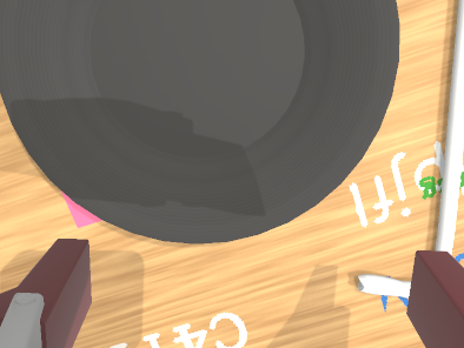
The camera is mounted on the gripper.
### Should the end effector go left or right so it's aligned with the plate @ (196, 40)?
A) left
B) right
A) left

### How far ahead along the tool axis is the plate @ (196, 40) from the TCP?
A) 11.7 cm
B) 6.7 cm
B) 6.7 cm

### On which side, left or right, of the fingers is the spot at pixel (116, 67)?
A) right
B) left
B) left

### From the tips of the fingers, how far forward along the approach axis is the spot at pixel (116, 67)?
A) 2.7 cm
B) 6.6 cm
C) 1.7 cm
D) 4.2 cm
B) 6.6 cm

